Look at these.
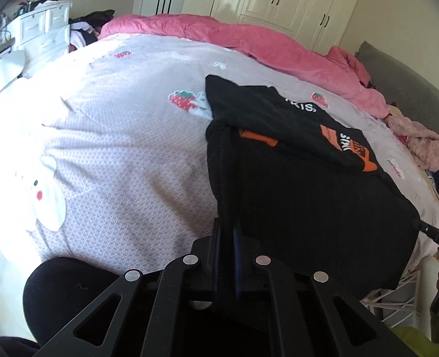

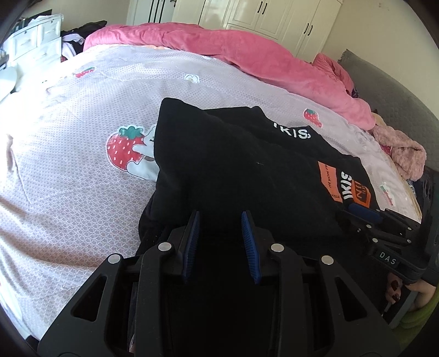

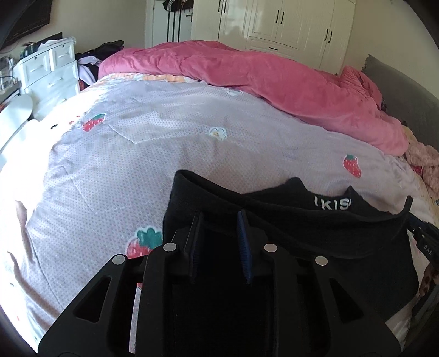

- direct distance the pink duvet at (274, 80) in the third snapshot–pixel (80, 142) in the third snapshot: 50.2 centimetres
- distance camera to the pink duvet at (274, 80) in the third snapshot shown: 40.9 centimetres
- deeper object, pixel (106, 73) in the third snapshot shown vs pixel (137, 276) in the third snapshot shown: pixel (106, 73) in the third snapshot shown
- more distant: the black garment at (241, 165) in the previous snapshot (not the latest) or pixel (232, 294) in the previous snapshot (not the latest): the black garment at (241, 165) in the previous snapshot (not the latest)
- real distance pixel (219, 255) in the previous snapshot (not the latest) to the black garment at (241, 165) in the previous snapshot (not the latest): 8.0 centimetres
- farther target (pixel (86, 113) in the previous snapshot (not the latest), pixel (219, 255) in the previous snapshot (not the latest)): pixel (86, 113) in the previous snapshot (not the latest)
